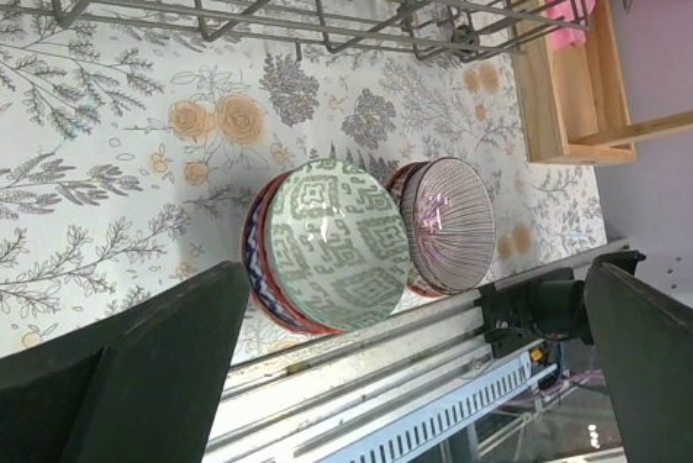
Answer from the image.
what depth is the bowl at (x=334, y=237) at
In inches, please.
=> ~17 inches
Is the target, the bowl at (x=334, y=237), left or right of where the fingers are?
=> left
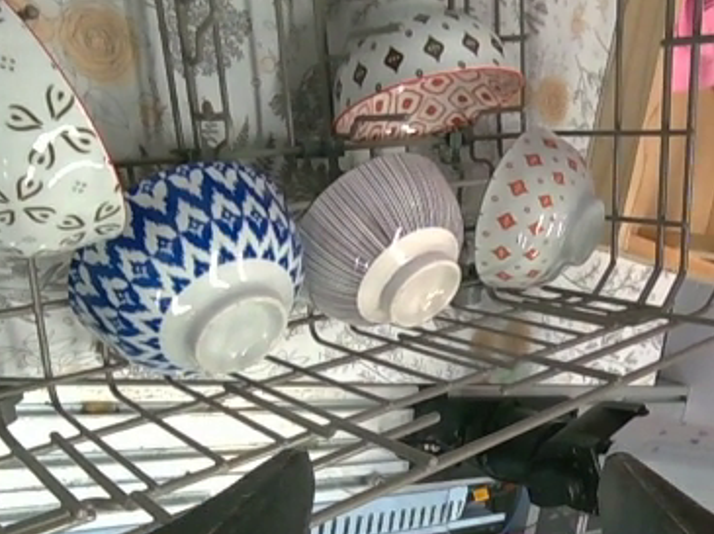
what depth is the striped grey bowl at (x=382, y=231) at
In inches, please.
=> ~16 inches
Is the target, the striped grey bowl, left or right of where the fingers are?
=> left
